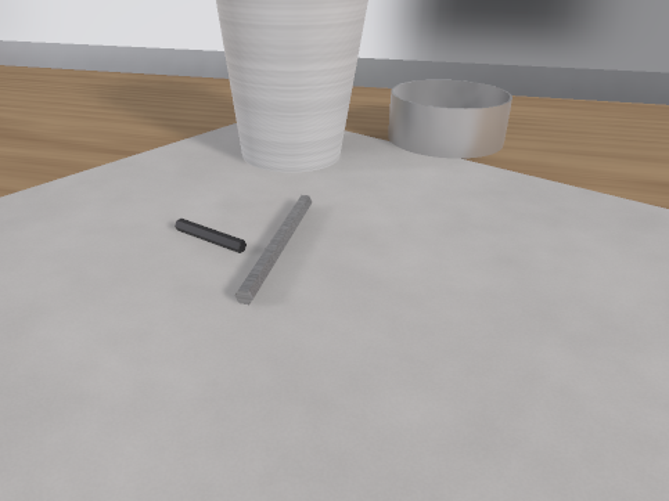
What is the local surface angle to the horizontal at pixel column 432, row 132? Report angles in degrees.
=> 89
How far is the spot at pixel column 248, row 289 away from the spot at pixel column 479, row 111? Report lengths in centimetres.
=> 18.8
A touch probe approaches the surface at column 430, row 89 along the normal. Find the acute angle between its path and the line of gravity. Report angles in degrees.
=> 90
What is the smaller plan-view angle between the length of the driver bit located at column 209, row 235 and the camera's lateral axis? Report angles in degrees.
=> 32
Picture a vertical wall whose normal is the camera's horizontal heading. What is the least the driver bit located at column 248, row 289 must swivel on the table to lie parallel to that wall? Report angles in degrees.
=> 78
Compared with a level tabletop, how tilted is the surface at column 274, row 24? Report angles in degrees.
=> 83
